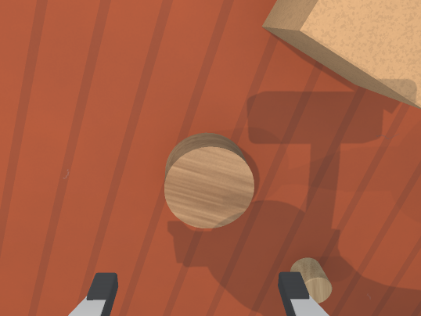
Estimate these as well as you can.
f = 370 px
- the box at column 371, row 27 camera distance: 127 mm
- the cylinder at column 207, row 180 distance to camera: 184 mm
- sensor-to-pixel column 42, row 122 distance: 189 mm
